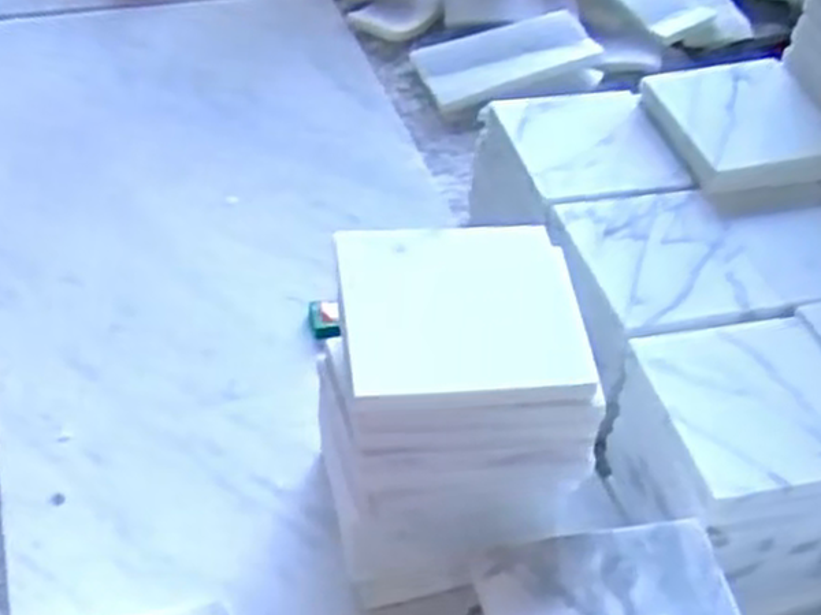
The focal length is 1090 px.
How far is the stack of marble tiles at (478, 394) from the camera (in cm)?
51.9
